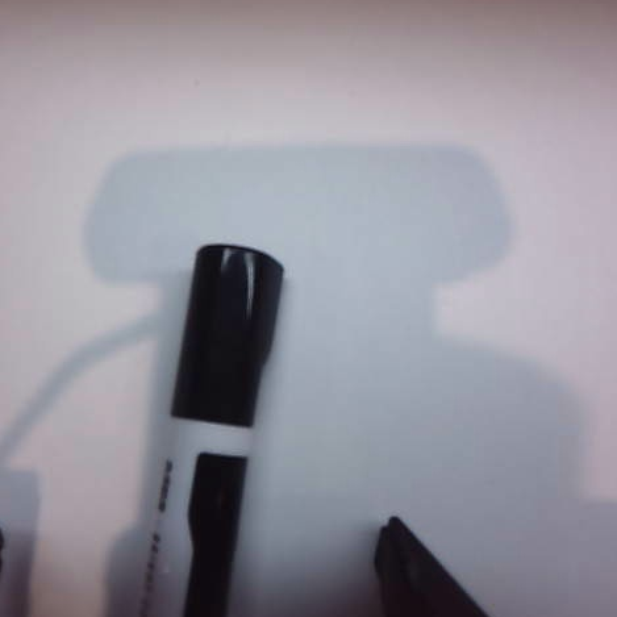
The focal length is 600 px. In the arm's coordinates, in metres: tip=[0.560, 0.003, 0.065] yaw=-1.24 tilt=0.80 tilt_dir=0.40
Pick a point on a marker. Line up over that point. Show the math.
Marker: at (217, 428)
Spot straight below the gripper: (196, 538)
Offset right in the image ~ 0.003 m
Offset up in the image ~ 0.017 m
Image right, in the arm's axes = (cos(yaw), sin(yaw)) = (cos(-1.24), sin(-1.24)) = (0.325, -0.946)
Image up, in the arm's axes = (-sin(yaw), cos(yaw)) = (0.946, 0.325)
Move = offset right * image right + offset up * image up = 0.003 * (0.325, -0.946) + 0.017 * (0.946, 0.325) = (0.017, 0.003) m
New position = tip + move = (0.560, 0.003) + (0.017, 0.003) = (0.577, 0.006) m
Length of the move = sqrt(0.017**2 + 0.003**2) = 0.017 m
Lined up before moving (within 0.02 m)? 0.017 < 0.02, so yes
